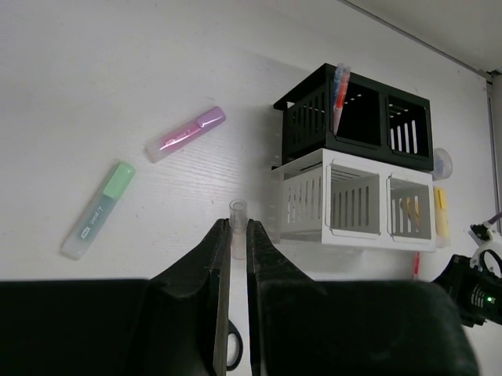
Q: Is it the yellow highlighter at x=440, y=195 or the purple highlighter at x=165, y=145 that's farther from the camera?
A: The yellow highlighter
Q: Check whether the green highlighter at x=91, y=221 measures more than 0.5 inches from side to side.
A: Yes
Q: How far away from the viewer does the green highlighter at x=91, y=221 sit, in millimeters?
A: 338 millimeters
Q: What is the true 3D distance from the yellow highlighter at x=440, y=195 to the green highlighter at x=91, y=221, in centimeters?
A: 60.8 centimeters
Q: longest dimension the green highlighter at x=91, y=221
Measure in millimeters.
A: 120 millimeters
